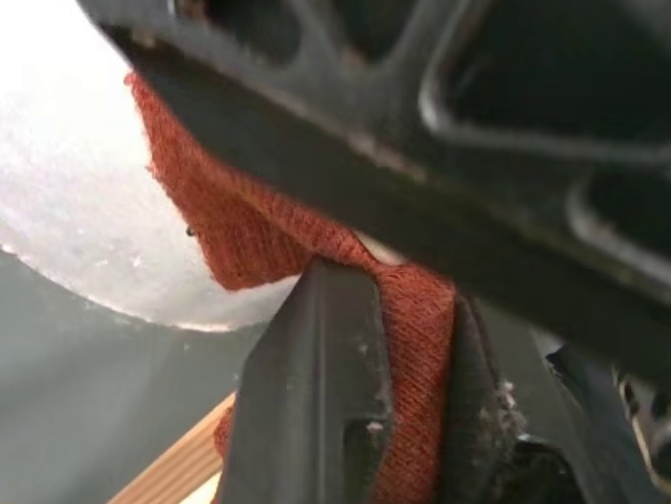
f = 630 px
Taking the surface at (x=292, y=399) as the reference, the rust-red sock at pixel (x=245, y=220) is farther away by 26 mm.
The range from the camera to the surface at (x=188, y=213) is 91 mm.
The surface at (x=404, y=343) lies at roughly 73 mm from the camera.
Of the surface at (x=412, y=482) and the surface at (x=292, y=260), the one nearer the lens is the surface at (x=412, y=482).
